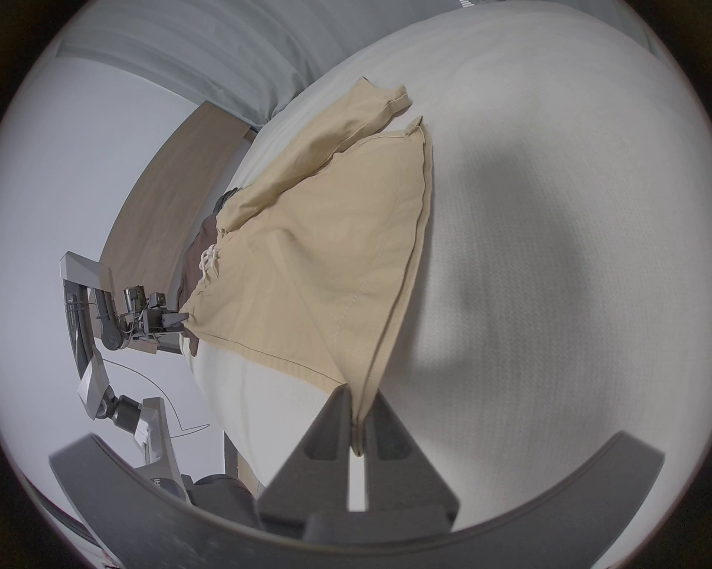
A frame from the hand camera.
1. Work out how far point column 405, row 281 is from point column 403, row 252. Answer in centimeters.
1.8 centimeters
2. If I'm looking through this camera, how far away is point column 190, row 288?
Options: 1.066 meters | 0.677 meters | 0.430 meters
0.430 meters
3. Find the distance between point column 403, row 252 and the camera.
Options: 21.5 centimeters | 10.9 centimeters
10.9 centimeters
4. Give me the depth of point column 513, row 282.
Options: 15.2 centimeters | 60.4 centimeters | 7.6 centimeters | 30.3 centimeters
7.6 centimeters
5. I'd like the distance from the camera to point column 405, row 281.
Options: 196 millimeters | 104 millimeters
104 millimeters
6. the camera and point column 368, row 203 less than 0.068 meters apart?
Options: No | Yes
No
